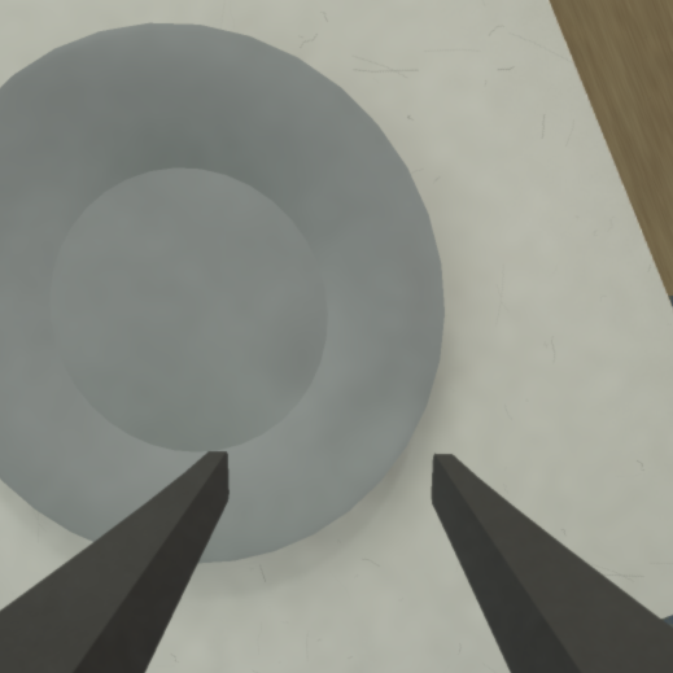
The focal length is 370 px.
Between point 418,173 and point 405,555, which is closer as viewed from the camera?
point 418,173

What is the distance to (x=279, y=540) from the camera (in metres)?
0.167

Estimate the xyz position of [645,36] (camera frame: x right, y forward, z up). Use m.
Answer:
(0.358, 0.449, 0.348)

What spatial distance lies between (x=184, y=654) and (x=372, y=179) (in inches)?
10.07

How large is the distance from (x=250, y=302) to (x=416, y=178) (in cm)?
9.1

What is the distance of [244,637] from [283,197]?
0.729 feet

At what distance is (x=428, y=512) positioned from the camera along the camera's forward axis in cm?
18.1

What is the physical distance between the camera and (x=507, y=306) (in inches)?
6.66

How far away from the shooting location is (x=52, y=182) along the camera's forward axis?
0.525 feet

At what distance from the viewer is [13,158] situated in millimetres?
155

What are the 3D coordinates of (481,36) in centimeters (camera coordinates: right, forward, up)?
(6.0, 15.7, 12.3)

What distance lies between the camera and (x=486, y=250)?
16.7cm

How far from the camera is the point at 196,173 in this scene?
16.3 centimetres

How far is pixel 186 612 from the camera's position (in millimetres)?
192

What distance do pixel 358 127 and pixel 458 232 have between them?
2.38 inches
